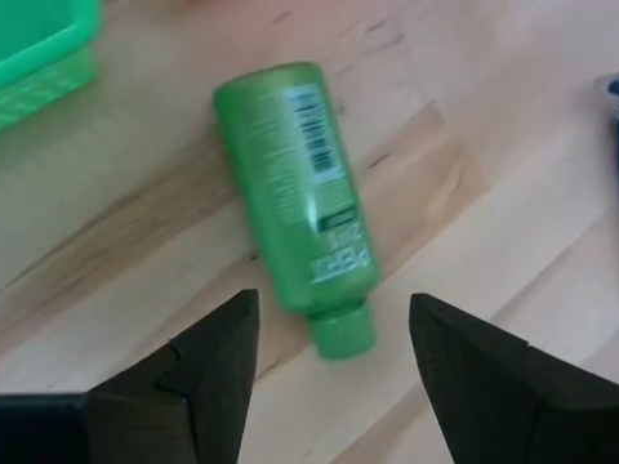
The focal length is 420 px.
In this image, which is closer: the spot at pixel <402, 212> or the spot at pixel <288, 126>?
the spot at pixel <288, 126>
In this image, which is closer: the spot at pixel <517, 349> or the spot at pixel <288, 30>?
the spot at pixel <517, 349>
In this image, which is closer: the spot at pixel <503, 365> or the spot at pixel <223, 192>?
the spot at pixel <503, 365>
